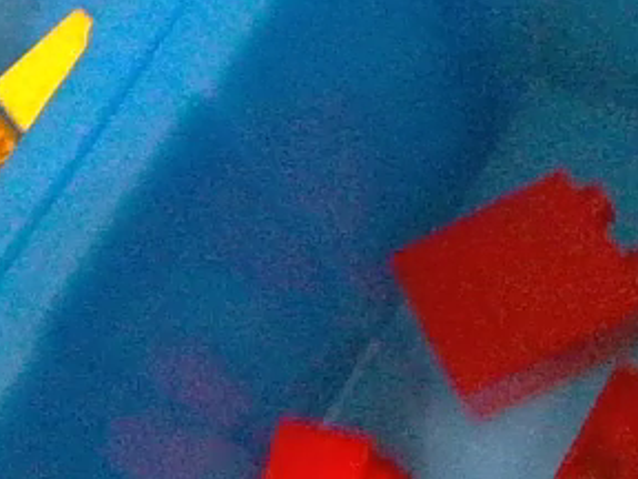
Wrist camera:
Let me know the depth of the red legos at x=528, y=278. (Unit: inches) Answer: 6.8 in.
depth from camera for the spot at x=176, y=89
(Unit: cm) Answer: 11.2 cm.
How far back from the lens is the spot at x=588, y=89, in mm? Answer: 207 mm.
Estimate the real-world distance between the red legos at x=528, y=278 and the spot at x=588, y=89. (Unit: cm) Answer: 5.8 cm.
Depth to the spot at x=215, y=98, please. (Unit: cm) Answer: 11.4 cm.
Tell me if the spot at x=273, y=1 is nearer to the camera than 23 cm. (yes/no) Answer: Yes.
